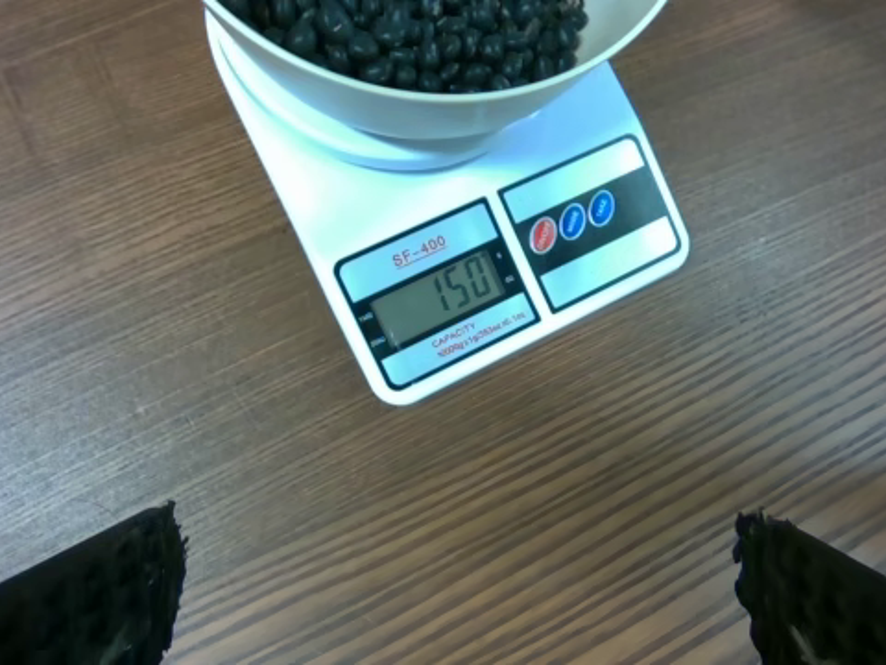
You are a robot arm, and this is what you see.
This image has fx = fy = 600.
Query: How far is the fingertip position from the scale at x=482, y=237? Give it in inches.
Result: 6.5
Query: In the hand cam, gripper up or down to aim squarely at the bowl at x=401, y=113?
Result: up
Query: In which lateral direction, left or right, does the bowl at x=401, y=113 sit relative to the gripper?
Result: left
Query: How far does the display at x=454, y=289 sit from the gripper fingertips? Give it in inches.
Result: 6.1
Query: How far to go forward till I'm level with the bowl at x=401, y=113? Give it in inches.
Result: 4.3
